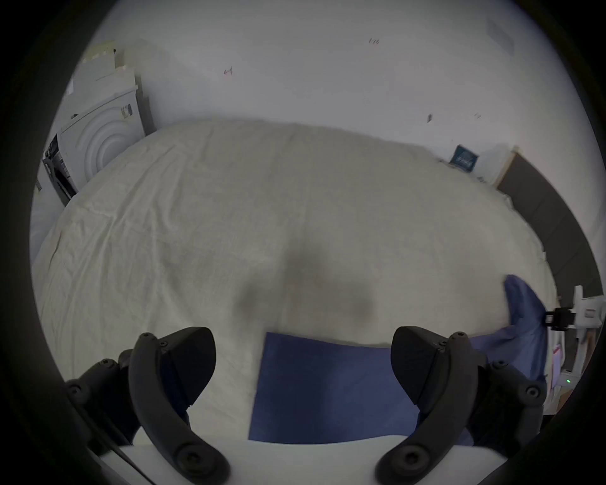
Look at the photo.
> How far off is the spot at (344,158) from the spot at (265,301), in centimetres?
Approximately 41.6 centimeters
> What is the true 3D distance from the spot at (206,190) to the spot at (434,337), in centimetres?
Approximately 37.5 centimeters
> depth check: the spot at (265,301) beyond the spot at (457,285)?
No
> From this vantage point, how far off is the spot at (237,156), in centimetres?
Approximately 39.9 centimeters
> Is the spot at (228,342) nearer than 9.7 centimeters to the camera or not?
No
